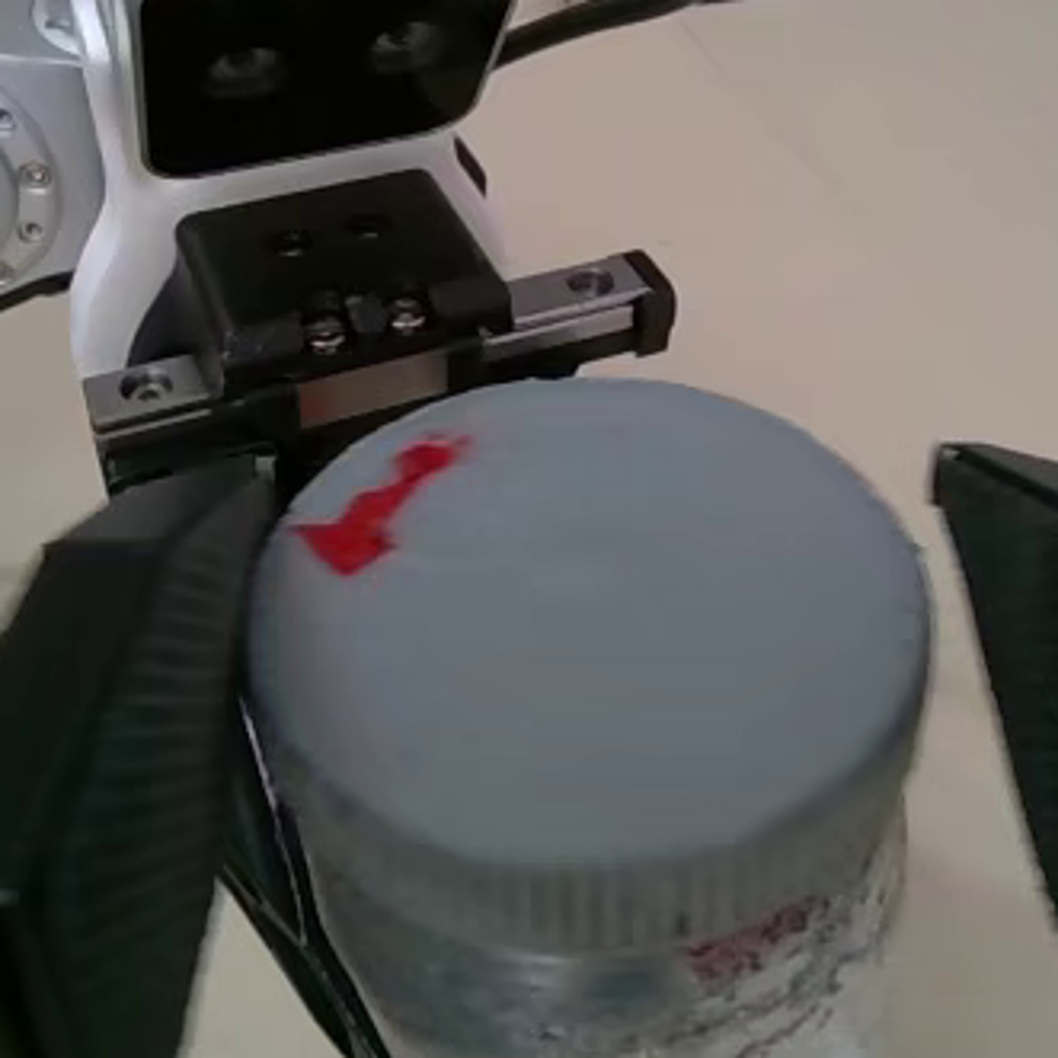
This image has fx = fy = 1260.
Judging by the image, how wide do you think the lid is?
1.8 in.
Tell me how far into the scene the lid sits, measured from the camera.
3.4 in.
